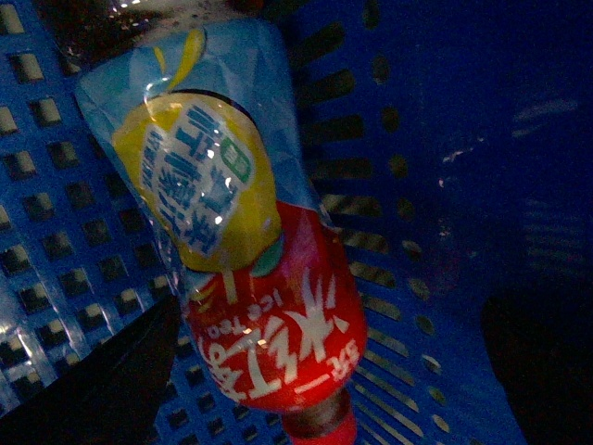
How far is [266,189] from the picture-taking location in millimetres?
105

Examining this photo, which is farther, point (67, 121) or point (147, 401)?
point (67, 121)

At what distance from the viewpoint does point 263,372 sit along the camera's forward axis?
0.113 metres

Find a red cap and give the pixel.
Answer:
(326, 438)

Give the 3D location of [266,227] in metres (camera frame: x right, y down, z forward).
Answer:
(-0.009, 0.000, 0.106)

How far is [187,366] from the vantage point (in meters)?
0.159

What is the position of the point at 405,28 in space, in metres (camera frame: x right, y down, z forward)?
(0.027, -0.050, 0.092)

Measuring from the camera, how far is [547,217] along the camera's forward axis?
8.3 cm

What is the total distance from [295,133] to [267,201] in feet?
0.076

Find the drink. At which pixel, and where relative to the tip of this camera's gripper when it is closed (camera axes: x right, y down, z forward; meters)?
(268, 307), offset (-0.016, 0.001, 0.008)

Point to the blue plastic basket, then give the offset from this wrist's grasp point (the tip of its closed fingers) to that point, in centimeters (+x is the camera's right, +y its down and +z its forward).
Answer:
(56, 185), offset (-9.2, -3.7, 2.8)

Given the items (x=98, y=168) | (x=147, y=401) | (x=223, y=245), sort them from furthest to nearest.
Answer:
1. (x=98, y=168)
2. (x=223, y=245)
3. (x=147, y=401)

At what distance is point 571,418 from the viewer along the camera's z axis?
7.1cm

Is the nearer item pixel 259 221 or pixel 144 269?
pixel 259 221

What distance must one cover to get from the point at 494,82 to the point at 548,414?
7.2 centimetres

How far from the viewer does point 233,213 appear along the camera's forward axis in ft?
0.336

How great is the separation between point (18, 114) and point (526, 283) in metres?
0.161

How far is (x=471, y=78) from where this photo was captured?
0.084m

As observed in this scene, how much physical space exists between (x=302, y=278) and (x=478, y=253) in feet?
0.164

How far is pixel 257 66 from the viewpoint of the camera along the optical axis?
0.097 metres
